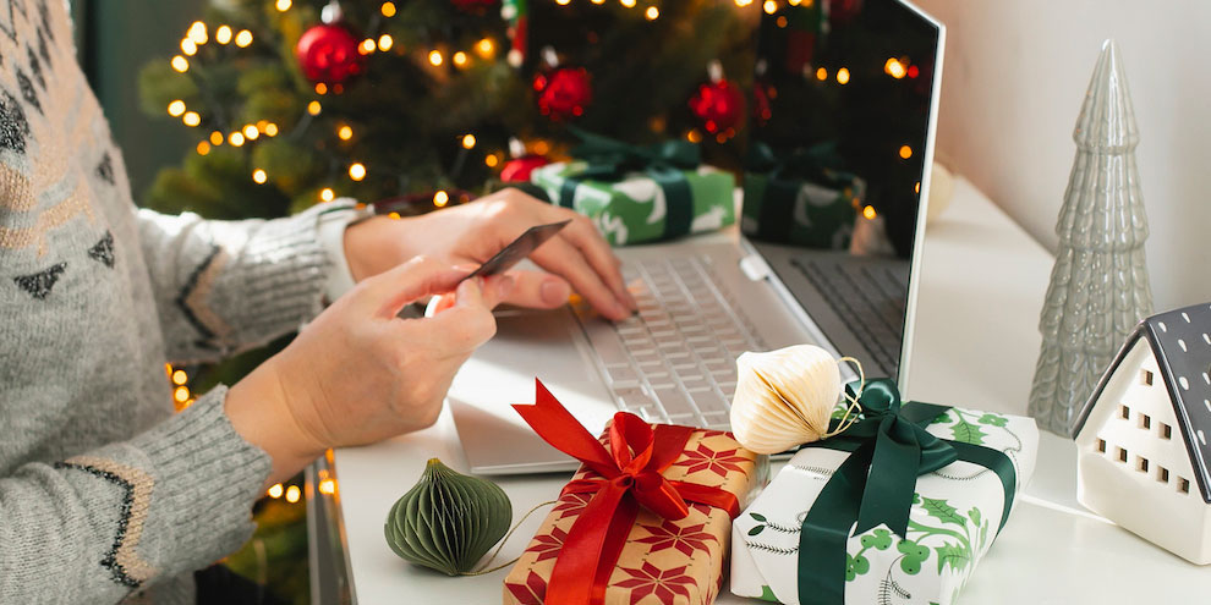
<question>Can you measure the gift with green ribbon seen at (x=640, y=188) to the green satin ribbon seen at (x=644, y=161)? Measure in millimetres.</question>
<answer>49</answer>
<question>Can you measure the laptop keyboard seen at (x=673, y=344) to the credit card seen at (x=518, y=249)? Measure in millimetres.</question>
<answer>142</answer>
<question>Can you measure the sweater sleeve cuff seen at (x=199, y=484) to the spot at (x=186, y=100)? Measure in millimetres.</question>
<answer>624</answer>
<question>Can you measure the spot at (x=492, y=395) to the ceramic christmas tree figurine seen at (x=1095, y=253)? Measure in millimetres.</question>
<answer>357</answer>
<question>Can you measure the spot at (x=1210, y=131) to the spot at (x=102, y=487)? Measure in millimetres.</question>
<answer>650</answer>
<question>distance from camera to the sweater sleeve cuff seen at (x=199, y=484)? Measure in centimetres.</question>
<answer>93.8</answer>
